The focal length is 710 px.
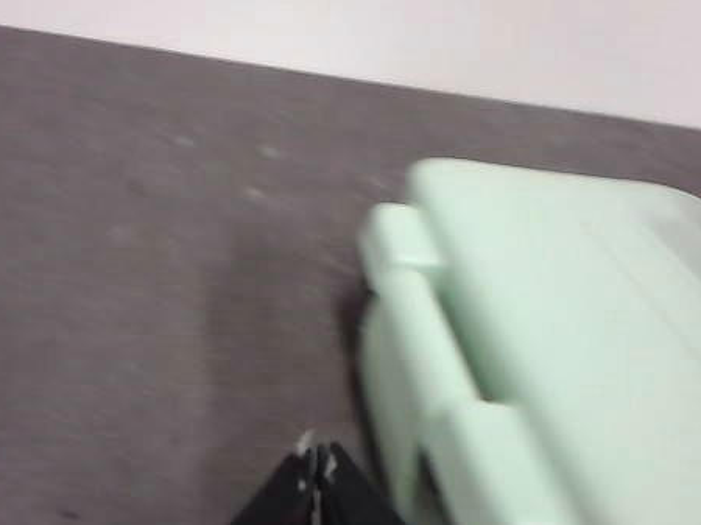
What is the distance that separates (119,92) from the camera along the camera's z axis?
57.9 cm

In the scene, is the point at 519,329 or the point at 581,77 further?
the point at 581,77

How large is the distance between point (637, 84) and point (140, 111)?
51.2 cm

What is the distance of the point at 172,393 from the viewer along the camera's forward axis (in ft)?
1.00

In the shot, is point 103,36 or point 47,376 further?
point 103,36

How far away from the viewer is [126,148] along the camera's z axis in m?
0.49

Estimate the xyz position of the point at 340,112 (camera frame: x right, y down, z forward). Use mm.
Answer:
(-9, -135, 646)

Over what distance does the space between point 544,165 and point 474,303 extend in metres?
0.41

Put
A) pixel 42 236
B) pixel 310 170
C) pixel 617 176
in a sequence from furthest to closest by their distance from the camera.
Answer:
pixel 617 176 → pixel 310 170 → pixel 42 236

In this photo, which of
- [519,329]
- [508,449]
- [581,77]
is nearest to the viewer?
[508,449]

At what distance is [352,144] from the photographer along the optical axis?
1.937ft

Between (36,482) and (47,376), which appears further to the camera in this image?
(47,376)

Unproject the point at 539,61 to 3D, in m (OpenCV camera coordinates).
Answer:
(0.189, -0.201, 0.734)

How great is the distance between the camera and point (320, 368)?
0.34 m

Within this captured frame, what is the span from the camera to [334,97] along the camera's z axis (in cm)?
67.7

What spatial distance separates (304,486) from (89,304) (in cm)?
27.2

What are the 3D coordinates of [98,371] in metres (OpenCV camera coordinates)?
(-0.111, 0.048, 0.306)

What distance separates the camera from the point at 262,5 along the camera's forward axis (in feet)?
2.17

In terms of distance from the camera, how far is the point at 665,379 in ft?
0.77

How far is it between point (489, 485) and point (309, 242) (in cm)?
26.3

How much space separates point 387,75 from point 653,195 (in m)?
0.39

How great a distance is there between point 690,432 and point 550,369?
0.04m

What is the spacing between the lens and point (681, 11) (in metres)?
0.73
